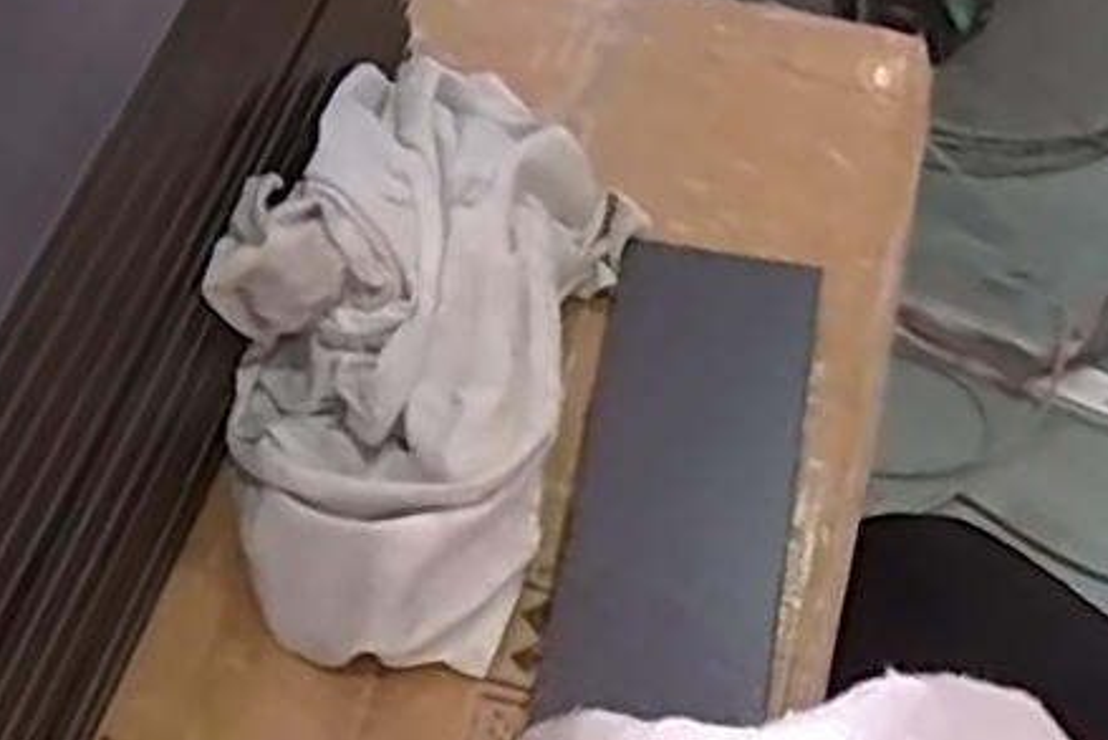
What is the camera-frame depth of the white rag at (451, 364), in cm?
42.2
